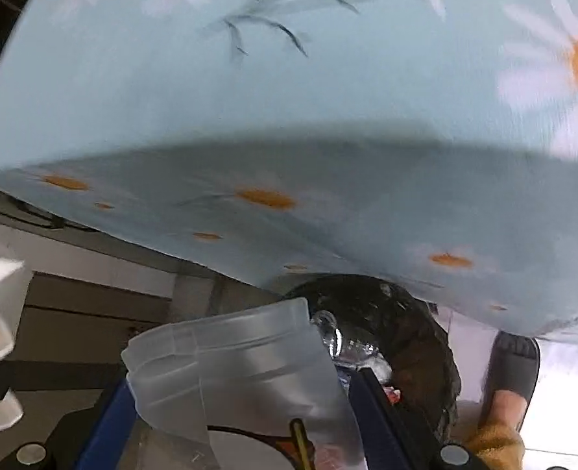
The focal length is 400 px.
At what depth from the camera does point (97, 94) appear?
5.21 inches

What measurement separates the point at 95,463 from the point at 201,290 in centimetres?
104.9

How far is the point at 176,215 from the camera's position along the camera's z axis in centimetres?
23.0

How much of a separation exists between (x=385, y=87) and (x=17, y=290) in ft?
0.453

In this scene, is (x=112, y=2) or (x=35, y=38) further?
(x=35, y=38)

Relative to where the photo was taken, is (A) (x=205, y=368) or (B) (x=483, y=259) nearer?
(A) (x=205, y=368)

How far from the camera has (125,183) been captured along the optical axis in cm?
16.2

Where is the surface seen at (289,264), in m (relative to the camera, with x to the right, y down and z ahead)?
(0.000, 0.030, 0.406)

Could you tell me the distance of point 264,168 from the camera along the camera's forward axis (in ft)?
0.393

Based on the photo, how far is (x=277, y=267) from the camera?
426 millimetres

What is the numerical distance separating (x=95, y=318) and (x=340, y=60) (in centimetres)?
95.3

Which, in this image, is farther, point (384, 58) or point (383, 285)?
point (383, 285)

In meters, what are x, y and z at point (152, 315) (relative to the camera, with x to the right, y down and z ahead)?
(-0.384, 0.226, 1.065)

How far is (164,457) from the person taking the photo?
40.38 inches

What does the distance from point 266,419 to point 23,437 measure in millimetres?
936

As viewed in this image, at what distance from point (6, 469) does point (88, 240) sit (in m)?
0.870

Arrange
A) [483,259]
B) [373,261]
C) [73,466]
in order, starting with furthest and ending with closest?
1. [373,261]
2. [483,259]
3. [73,466]

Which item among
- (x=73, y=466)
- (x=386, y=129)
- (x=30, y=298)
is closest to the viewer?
(x=73, y=466)

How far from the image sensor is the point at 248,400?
0.295 feet

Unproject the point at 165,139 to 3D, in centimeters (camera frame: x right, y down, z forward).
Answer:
(-3.6, -2.9, 11.2)

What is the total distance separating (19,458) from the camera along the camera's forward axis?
5.9 centimetres

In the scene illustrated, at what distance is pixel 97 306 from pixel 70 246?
0.580ft

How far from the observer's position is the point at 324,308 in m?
0.505
